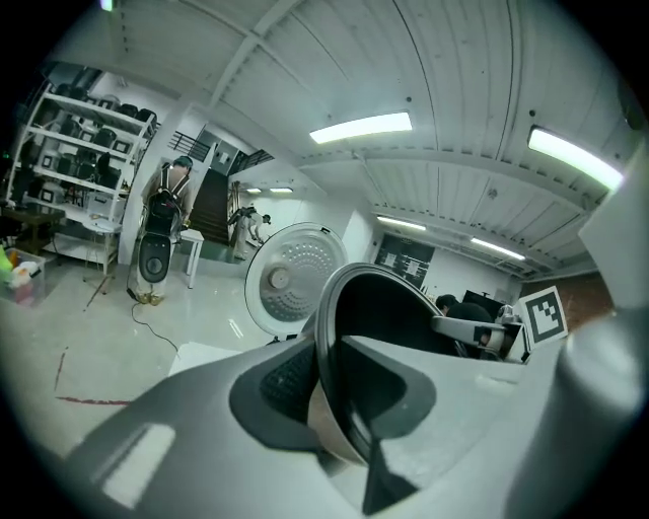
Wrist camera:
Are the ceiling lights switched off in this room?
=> No, several bright ceiling lights are on.
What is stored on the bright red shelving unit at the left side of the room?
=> The shelving unit is white, not red, and it holds many dark objects.
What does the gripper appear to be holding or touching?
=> The gripper's dark jaws appear to be against a round, metallic-rimmed object with a dark interior.
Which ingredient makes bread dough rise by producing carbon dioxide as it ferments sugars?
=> Yeast makes bread dough rise.
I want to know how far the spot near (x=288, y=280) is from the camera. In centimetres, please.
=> 31 cm
